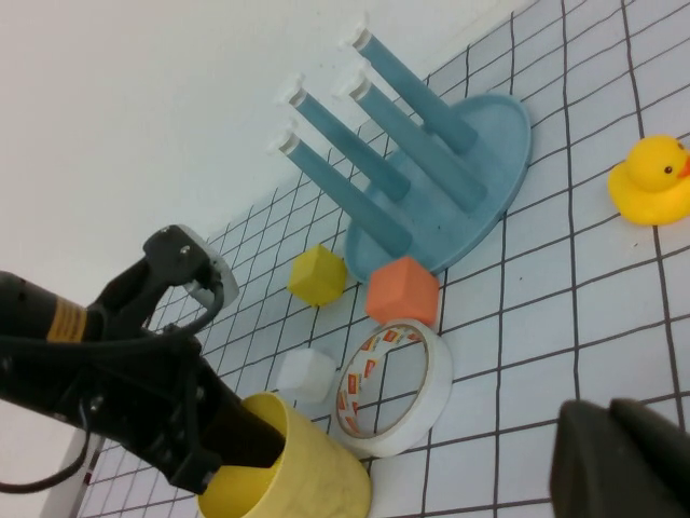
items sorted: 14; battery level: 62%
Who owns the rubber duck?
I can't tell from the photo.
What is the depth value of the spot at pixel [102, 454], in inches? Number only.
25.6
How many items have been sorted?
14 items
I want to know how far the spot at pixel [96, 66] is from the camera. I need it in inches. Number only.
24.7
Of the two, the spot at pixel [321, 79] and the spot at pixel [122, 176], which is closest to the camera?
spot at pixel [321, 79]
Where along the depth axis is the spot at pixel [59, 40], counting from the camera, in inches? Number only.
24.0
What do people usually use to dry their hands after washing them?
A towel
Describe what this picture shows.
A black robot gripper holds a yellow cup over a white surface with a black grid, near a roll of tape, some small blocks, a rubber duck and a blue-grey stand with four upright posts.
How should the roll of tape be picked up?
Grip it gently by its rim.
